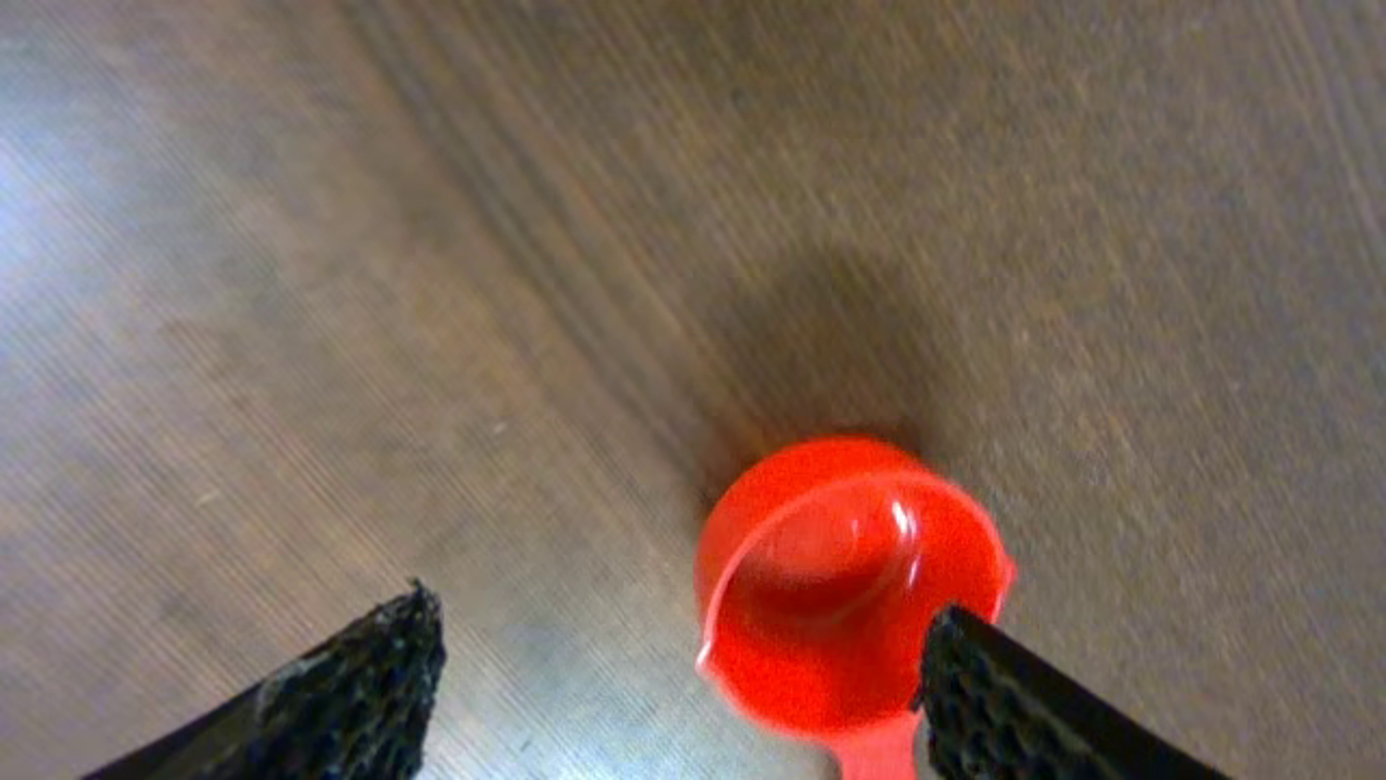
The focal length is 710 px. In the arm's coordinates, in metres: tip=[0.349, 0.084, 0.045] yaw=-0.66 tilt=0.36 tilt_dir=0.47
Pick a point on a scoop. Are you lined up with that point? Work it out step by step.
Scoop: pixel (850, 542)
Spot straight below the gripper: (646, 511)
Gap right in the image ≈ 0.044 m
Gap up in the image ≈ -0.006 m
Image right, in the arm's axes = (cos(yaw), sin(yaw)) = (cos(-0.66), sin(-0.66)) = (0.790, -0.613)
Image up, in the arm's axes = (-sin(yaw), cos(yaw)) = (0.613, 0.790)
Move = gap right × image right + gap up × image up = 0.044 × (0.790, -0.613) + (-0.006) × (0.613, 0.790) = (0.031, -0.032) m
Goal = tip + move = (0.349, 0.084) + (0.031, -0.032) = (0.380, 0.052) m
Length of the move = √(0.031² + (-0.032)²) = 0.045 m
Lined up (within 0.02 m)? 0.045 ≥ 0.02, so no
